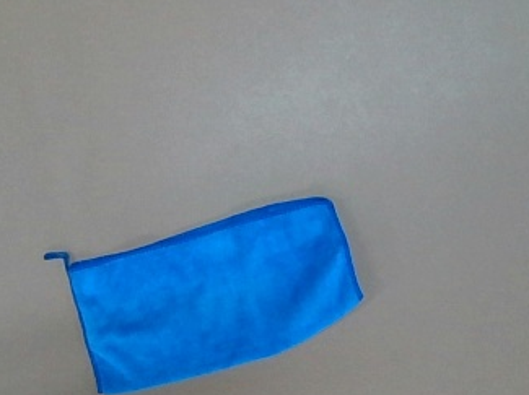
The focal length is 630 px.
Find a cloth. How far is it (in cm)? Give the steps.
Pixel: (222, 295)
Edges: (82, 324), (352, 264)
Apparent size = √((352 - 82)² + (324 - 264)²) = 277 px
Actual size ≈ 28.9 cm
Distance = focal length · actual size / apparent size = 630 · 28.9 / 277 = 65.7 cm
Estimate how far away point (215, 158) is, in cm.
64.7
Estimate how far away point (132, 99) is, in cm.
64.2
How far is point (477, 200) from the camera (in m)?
0.645
